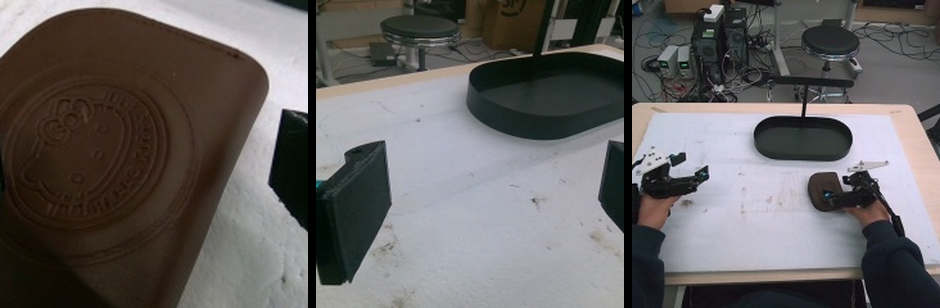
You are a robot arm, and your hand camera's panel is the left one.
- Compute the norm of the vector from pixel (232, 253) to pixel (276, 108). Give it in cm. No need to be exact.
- 6 centimetres
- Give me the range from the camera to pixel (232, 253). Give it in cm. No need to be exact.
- 11 centimetres
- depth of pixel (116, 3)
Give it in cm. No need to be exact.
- 16 centimetres
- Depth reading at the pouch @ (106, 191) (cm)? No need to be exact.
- 9 centimetres
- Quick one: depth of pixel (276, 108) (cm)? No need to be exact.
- 13 centimetres
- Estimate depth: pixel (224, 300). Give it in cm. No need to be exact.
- 10 centimetres
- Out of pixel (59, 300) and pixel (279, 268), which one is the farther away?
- Pixel (279, 268)
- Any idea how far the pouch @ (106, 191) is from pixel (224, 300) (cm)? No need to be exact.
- 5 centimetres
